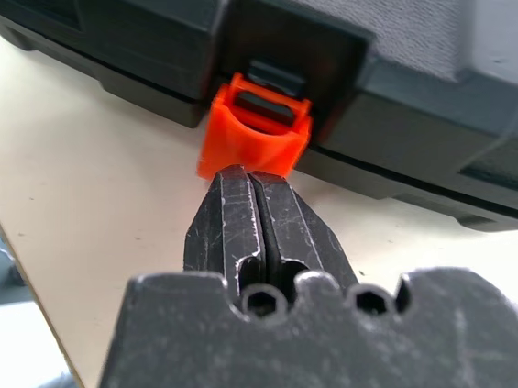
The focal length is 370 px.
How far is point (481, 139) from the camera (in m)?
0.08
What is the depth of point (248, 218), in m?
0.07
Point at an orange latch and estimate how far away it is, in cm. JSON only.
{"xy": [255, 129], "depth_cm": 9.3}
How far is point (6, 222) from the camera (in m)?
0.12
